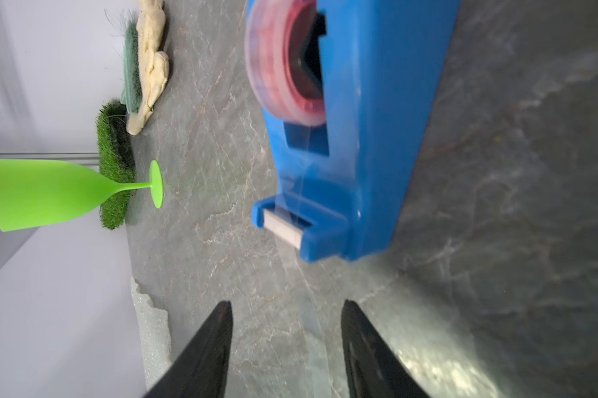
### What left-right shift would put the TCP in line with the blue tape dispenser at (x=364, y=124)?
From here, 23 mm right.

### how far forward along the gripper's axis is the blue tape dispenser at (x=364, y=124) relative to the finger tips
7 mm or so.

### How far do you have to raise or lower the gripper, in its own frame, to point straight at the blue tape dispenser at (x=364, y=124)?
Just 71 mm up.

